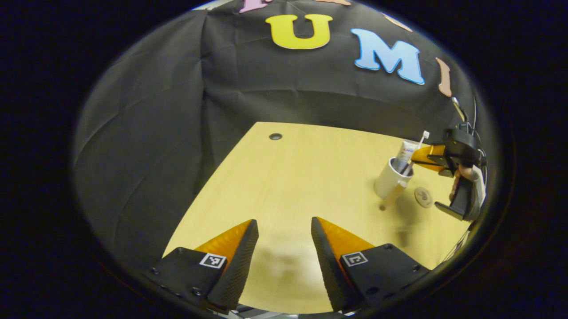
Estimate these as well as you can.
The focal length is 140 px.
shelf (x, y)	Not in this picture.
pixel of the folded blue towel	Not in frame.
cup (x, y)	(x=392, y=178)
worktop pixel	(x=288, y=177)
